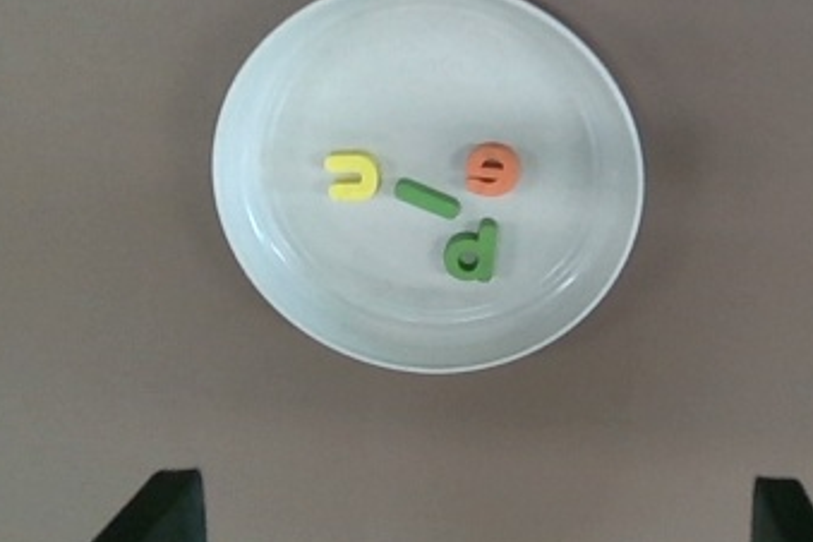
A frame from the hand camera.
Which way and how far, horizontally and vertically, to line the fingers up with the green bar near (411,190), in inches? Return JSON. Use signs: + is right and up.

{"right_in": -2.1, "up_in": 0.4}

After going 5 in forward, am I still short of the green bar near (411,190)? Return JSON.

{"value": true}

